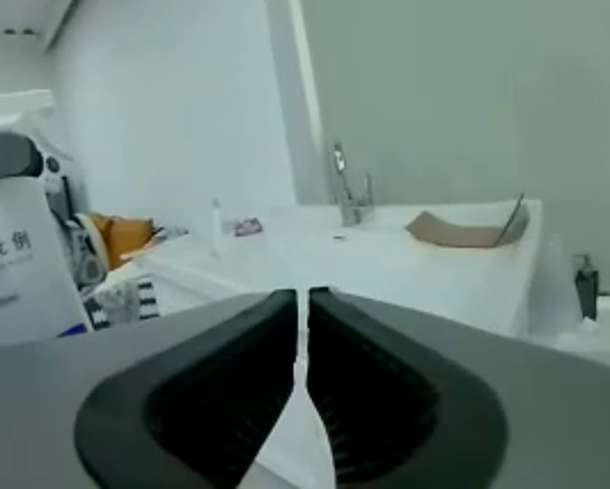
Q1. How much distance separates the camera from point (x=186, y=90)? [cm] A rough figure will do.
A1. 152 centimetres

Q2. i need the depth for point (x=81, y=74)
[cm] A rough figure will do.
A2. 263 centimetres

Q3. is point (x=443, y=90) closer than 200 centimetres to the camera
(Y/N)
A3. Y

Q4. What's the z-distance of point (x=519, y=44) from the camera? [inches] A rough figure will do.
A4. 30 inches

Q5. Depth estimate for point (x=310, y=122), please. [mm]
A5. 1280 millimetres

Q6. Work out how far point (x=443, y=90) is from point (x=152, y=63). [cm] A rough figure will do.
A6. 161 centimetres

